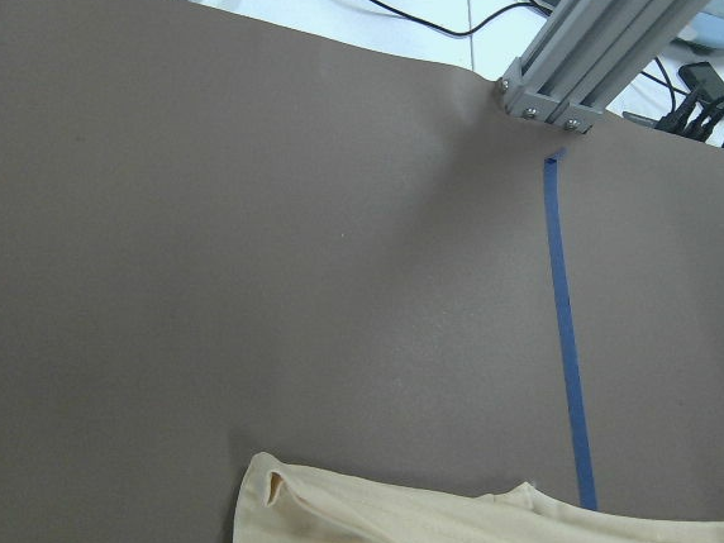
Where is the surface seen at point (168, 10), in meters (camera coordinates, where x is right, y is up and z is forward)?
(-0.114, 0.154, 0.349)

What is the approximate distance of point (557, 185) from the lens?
384 mm

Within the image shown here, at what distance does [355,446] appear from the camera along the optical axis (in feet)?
0.891

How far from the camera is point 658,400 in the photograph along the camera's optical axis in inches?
13.18

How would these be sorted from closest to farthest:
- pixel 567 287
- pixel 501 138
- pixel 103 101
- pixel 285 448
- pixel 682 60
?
pixel 285 448 < pixel 103 101 < pixel 567 287 < pixel 501 138 < pixel 682 60

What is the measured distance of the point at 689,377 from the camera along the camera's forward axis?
1.145 ft

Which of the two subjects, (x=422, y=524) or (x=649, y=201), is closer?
(x=422, y=524)

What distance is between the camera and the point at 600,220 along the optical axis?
0.382 metres

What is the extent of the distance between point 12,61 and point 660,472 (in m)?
0.403

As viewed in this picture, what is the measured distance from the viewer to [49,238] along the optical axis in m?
0.271

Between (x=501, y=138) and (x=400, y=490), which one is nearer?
(x=400, y=490)

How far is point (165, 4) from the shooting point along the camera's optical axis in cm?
35.0

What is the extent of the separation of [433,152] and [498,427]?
16.8 cm

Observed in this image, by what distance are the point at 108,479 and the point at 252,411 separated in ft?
0.205

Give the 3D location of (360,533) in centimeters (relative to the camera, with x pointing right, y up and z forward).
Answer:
(-0.1, -11.3, 25.4)

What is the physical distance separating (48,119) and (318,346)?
176 millimetres

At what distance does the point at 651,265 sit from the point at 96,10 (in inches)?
14.52

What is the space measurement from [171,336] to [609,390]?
0.771 feet

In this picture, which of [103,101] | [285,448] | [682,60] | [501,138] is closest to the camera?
[285,448]

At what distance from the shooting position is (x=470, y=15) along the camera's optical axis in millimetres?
597

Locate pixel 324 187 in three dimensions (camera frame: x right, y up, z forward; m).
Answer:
(-0.021, 0.047, 0.328)

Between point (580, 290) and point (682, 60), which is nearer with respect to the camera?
point (580, 290)

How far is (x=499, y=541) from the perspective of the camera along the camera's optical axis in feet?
0.882
